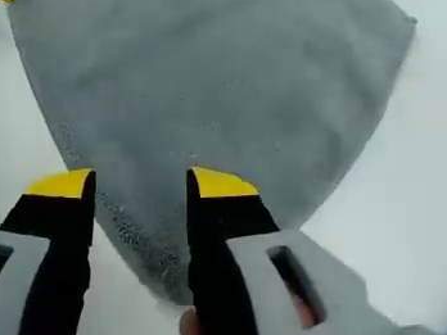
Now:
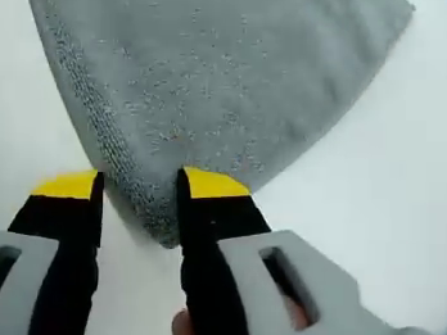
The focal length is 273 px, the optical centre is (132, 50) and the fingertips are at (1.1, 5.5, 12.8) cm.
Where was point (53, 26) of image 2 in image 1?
[62, 123]
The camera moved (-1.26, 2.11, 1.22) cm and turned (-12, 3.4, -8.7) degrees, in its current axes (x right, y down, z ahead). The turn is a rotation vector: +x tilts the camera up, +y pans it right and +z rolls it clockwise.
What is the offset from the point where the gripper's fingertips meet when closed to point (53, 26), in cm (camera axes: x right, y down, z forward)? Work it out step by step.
Same point in image 1: (62, 123)
Lens distortion: too large to triangulate
Estimated depth ≈ 16.4 cm
Right of the camera ≈ -4.9 cm
Down from the camera ≈ -1.5 cm
Offset = (right, down, depth) - fingertips = (-4.9, -1.5, 16.4) - (1.1, 5.5, 12.8) = (-6.0, -7.0, 3.6) cm
Would closing now pinch that exact spot? no
